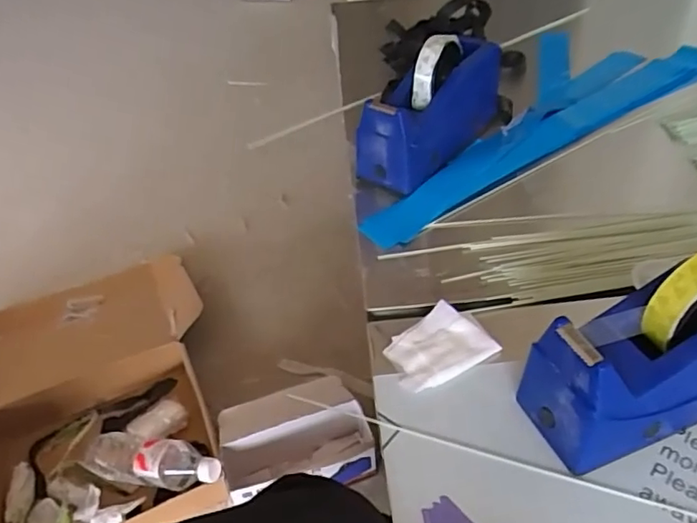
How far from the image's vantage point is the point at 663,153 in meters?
0.639

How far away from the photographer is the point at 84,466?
2.891 feet

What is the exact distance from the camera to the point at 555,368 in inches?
14.32

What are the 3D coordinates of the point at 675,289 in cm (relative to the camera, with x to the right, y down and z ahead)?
(20.1, 1.7, 35.3)

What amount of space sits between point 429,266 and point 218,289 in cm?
71.7

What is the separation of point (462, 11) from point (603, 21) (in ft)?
1.546

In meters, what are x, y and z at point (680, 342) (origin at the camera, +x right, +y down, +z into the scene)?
(0.209, 0.051, 0.361)

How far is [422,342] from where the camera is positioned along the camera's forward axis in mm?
469

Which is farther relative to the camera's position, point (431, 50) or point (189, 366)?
point (189, 366)

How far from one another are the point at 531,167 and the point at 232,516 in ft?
1.551

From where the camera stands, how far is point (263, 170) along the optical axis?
1418 mm

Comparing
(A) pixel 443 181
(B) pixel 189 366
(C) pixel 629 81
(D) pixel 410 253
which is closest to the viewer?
(D) pixel 410 253

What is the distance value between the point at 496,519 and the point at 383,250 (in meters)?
0.268

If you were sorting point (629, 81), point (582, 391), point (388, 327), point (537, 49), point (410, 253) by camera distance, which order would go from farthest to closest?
point (537, 49)
point (629, 81)
point (410, 253)
point (388, 327)
point (582, 391)

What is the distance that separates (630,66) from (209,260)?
0.869 meters

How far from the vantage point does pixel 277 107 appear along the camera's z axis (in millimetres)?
1825

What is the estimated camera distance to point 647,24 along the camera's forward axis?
1089mm

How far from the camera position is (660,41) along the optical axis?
109.6cm

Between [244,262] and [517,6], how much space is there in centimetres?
78.4

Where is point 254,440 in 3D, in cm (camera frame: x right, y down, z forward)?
(-13.6, 26.0, 83.2)

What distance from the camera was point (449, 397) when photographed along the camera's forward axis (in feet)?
1.411

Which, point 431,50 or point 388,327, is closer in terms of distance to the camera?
point 388,327

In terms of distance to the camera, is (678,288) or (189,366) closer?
(678,288)
